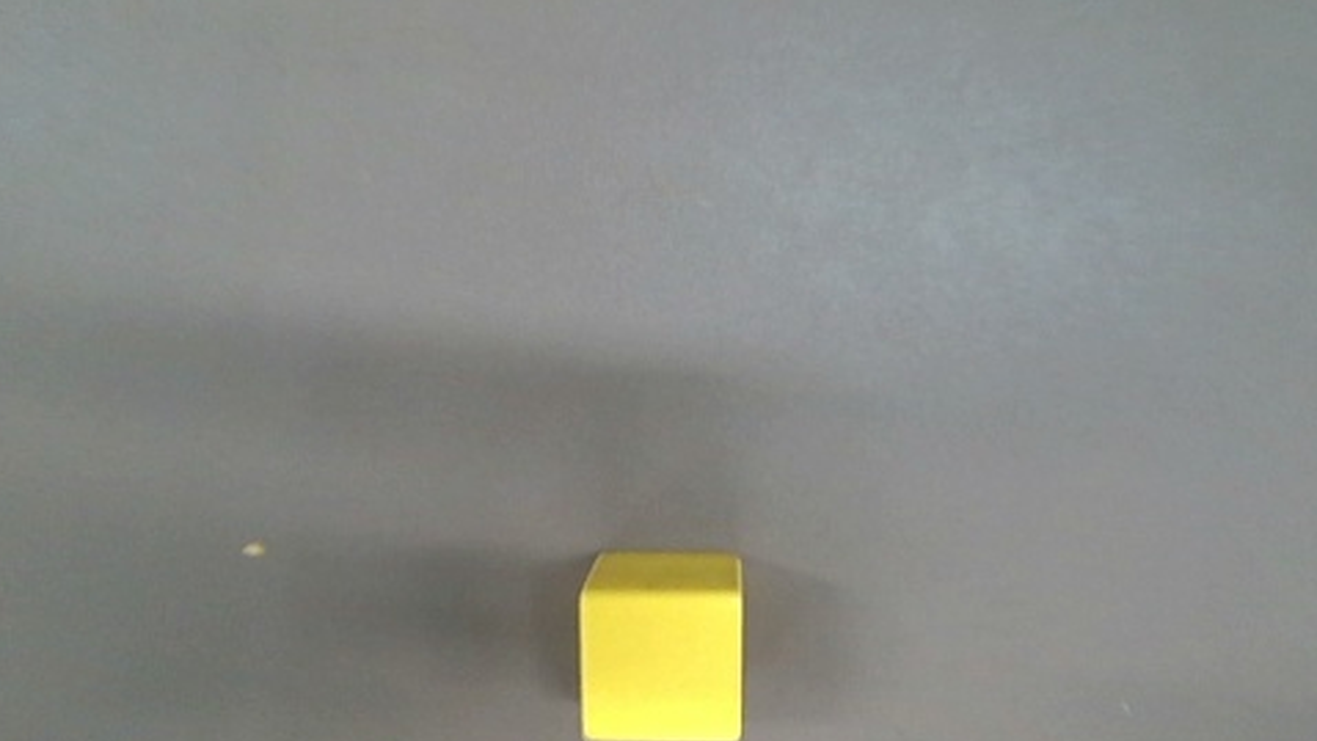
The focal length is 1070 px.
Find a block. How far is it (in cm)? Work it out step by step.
Position in the image: (659, 648)
Endpoints: (579, 648), (745, 648)
Apparent size = 745 - 579 = 166 px
True size ≈ 4.8 cm
Depth = focal length * true size / apparent size = 1070 * 4.8 / 166 = 30.9 cm
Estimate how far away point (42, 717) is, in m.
0.384
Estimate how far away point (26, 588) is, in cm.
37.6
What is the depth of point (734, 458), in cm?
35.9
